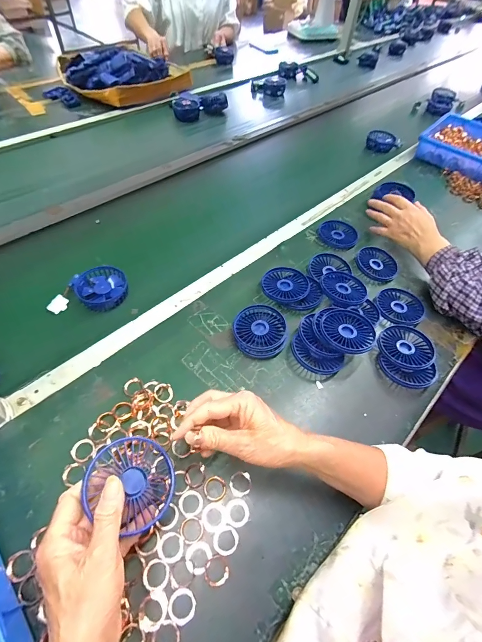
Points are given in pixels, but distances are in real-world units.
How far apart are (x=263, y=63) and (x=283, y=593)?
2.027m

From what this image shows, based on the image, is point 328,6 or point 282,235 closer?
point 282,235

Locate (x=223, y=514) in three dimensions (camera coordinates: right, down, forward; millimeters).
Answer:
(-22, 234, 385)

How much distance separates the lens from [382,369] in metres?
0.511

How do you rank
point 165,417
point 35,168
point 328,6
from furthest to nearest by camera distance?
point 328,6 → point 35,168 → point 165,417

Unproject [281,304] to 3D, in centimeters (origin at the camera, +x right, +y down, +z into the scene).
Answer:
(7.2, -3.0, 57.2)

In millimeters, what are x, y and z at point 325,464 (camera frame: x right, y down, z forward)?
(87, 149, 331)

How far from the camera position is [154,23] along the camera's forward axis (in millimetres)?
1383

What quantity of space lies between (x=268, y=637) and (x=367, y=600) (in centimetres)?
14.9

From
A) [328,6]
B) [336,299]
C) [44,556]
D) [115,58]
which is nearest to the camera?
[44,556]

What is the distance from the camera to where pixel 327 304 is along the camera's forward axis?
1.916ft

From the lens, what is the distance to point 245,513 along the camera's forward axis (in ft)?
1.279

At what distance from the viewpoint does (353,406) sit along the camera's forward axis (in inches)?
19.19

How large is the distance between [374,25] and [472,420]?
8.301 ft

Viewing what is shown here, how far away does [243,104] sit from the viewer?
1210mm

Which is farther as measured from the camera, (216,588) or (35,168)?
(35,168)

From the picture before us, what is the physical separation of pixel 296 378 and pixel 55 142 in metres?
1.007

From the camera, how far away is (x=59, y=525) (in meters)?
0.276

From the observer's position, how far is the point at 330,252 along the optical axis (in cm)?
67.1

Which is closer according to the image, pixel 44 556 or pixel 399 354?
pixel 44 556

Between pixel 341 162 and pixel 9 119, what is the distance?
3.515 feet

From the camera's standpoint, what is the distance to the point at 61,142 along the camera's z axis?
3.159 ft

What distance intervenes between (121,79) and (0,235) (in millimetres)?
762
